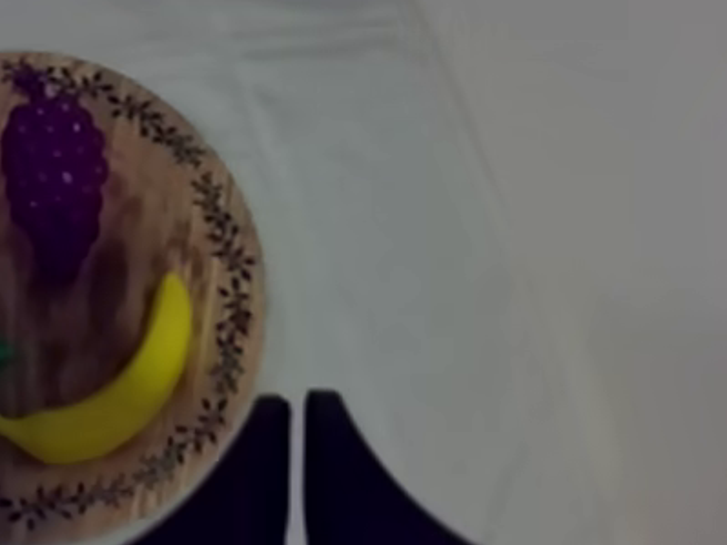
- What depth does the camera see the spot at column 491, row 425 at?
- 54.7 cm.
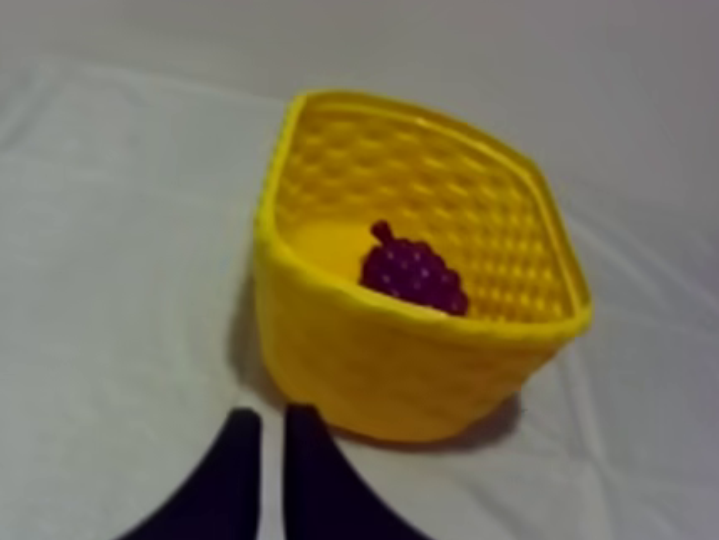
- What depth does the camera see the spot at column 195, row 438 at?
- 31.5 cm.
